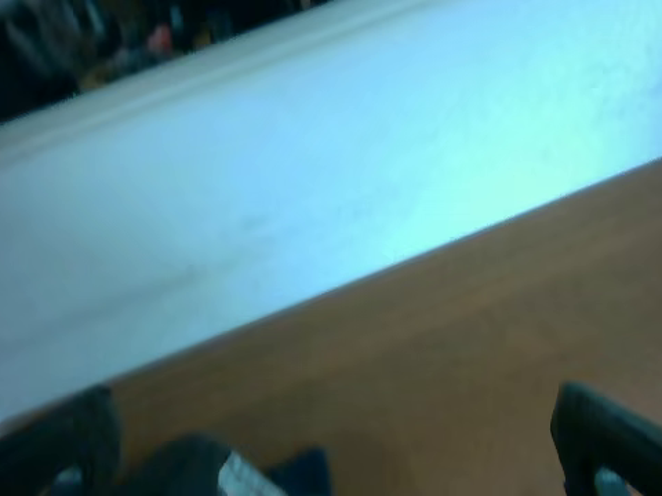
- more distant of the surface at (197, 201) / the surface at (550, 397): the surface at (197, 201)
- dist the surface at (407, 466) to the surface at (197, 201): 40.6 cm
- the surface at (244, 192) depth from viewpoint: 59.8 cm
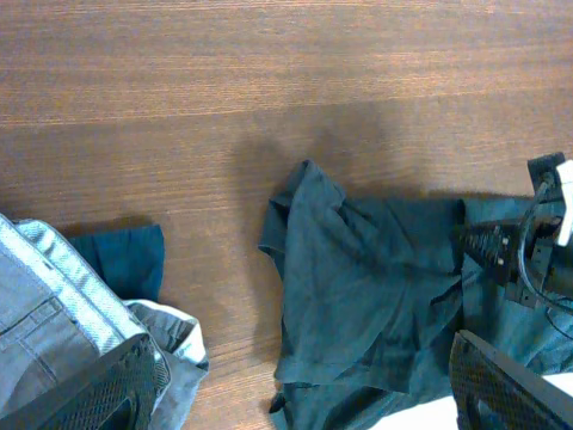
- more distant of the surface at (387, 305) / the surface at (484, 161): the surface at (484, 161)
- dist the surface at (387, 305) to the surface at (63, 357): 30.2 cm
- the surface at (523, 336) depth from viewpoint: 43.9 cm
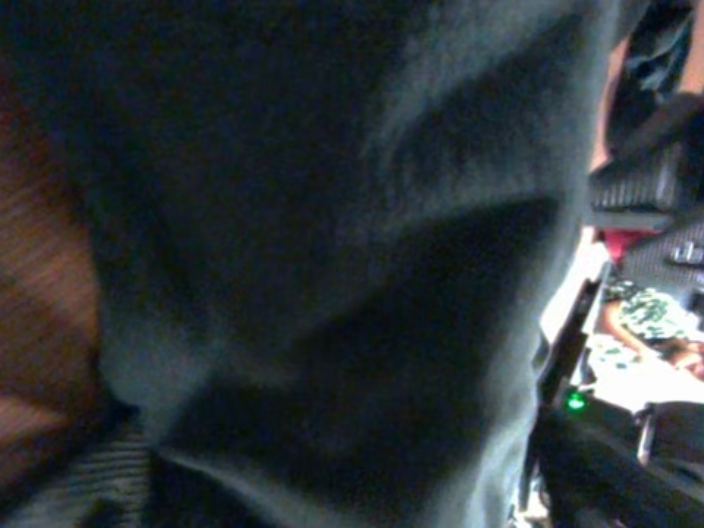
- dist the surface at (170, 225) to the surface at (467, 411): 6.0 cm
- the surface at (467, 411) depth from viewpoint: 8.4 cm
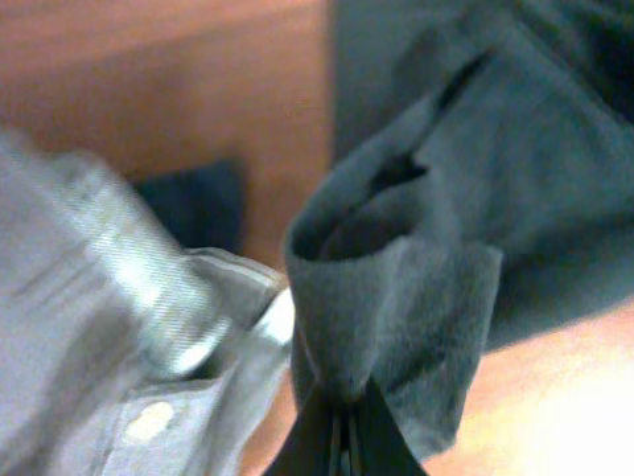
- dist the surface at (186, 187) to the surface at (448, 65): 21.5 cm
- the surface at (597, 307) depth from viewpoint: 28.5 cm
